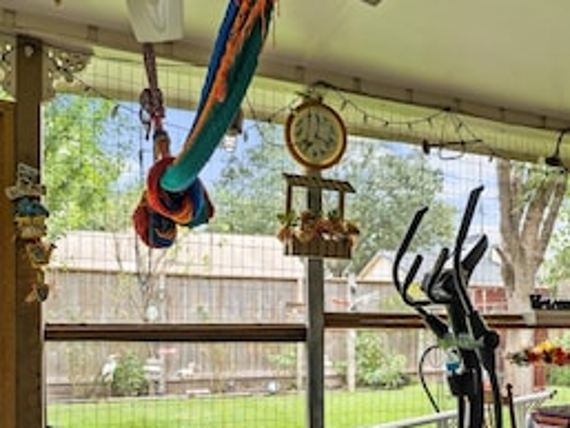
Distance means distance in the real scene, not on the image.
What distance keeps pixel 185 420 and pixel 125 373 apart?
0.40 m

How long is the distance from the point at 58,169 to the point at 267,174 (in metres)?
1.05

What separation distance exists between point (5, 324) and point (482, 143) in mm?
2990

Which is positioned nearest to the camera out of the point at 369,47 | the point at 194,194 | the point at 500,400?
the point at 194,194

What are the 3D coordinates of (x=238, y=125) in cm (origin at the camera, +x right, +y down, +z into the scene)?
(-18, -36, 280)

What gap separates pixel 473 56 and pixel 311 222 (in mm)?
1213

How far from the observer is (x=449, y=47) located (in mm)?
3251

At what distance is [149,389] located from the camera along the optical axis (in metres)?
3.15

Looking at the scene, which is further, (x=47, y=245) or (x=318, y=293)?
(x=318, y=293)

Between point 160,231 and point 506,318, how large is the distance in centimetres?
253

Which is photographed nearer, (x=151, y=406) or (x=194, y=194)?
(x=194, y=194)

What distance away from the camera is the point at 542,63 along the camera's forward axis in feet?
11.1

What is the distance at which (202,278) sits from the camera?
10.9ft

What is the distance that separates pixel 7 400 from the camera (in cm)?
281

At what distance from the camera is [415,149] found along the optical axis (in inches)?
156

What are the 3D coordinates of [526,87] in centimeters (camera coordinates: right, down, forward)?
(145, -73, 373)

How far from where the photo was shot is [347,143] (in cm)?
358

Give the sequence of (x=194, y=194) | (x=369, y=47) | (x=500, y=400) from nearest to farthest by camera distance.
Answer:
(x=194, y=194) < (x=500, y=400) < (x=369, y=47)

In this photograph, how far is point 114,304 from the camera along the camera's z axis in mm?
3153

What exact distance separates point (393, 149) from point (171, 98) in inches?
53.7

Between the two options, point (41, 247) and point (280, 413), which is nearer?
point (41, 247)

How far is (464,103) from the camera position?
3938 millimetres

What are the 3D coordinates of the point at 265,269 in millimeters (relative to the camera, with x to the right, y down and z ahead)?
(-99, 321, 3465)
